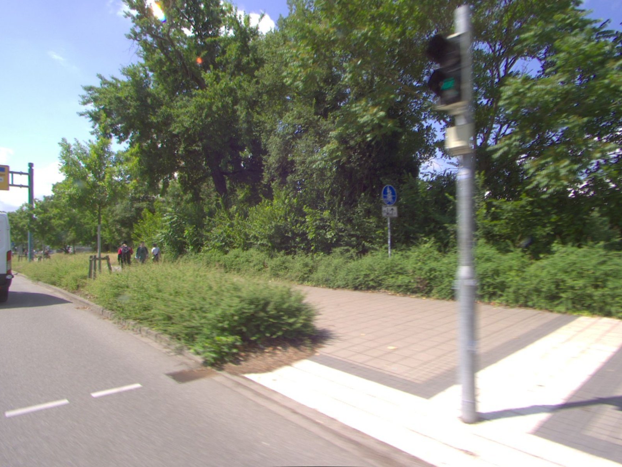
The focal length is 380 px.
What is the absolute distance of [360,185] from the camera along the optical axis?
1607cm

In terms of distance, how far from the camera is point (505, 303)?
8.30 m

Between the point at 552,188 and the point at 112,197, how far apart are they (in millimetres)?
13357

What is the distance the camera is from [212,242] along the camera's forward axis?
20.2 m

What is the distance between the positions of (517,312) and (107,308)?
914 cm

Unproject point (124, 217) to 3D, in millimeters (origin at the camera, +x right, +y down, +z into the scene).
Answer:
(-22684, -1896, 46940)

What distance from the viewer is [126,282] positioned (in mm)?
7685

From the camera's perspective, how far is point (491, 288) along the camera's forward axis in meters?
8.70

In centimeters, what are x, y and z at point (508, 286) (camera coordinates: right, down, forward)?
(438, 112, 837)

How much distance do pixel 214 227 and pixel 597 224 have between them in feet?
52.3

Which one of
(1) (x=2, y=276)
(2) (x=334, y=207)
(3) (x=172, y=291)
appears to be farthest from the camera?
(2) (x=334, y=207)

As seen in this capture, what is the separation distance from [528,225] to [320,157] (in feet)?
19.9

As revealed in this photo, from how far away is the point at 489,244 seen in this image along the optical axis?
986 cm

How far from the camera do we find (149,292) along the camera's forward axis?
24.0 ft

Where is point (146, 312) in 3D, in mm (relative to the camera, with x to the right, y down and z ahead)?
(-3027, 1399, 7040)

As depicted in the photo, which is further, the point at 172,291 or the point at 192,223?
the point at 192,223

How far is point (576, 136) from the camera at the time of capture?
861 cm

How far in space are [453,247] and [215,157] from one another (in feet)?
58.6

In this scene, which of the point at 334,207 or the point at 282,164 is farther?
the point at 334,207

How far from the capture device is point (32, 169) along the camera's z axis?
29.3m

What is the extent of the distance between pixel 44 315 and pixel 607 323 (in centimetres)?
1139

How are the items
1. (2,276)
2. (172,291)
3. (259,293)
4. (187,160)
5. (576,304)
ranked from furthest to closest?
(187,160), (2,276), (576,304), (172,291), (259,293)

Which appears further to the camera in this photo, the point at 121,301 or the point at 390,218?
the point at 390,218
